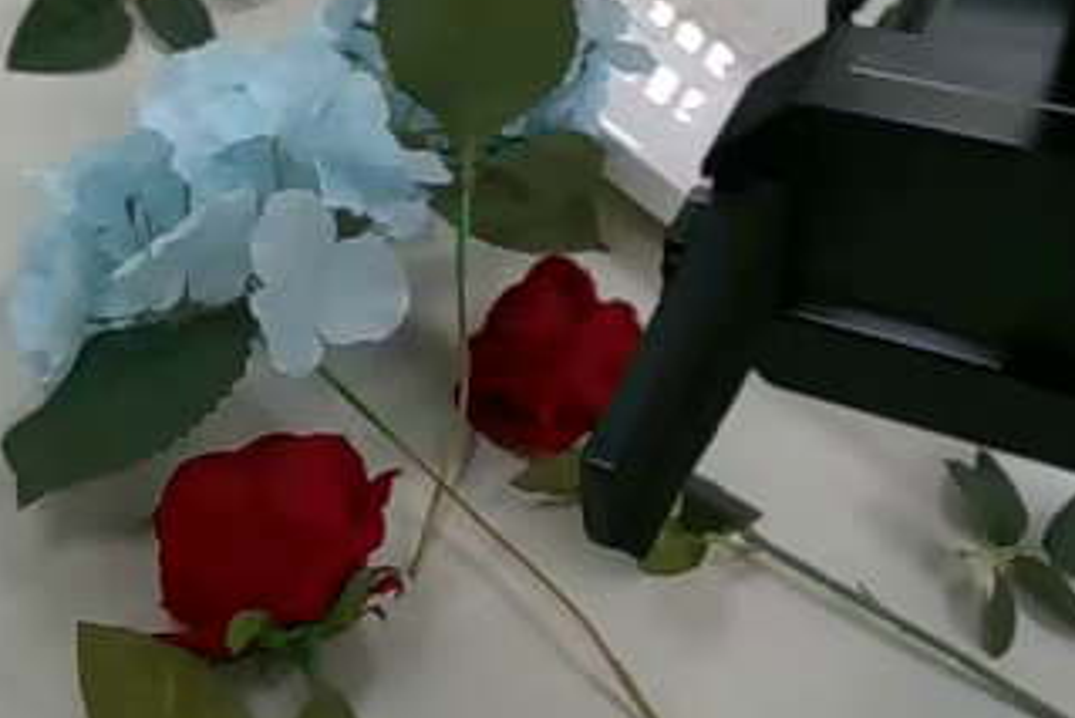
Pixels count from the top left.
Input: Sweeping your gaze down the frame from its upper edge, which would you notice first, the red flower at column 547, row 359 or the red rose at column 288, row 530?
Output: the red flower
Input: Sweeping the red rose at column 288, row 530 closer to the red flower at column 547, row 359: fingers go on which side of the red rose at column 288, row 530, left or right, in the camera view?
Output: left
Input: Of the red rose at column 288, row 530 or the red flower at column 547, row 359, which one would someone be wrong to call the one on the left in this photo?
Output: the red flower
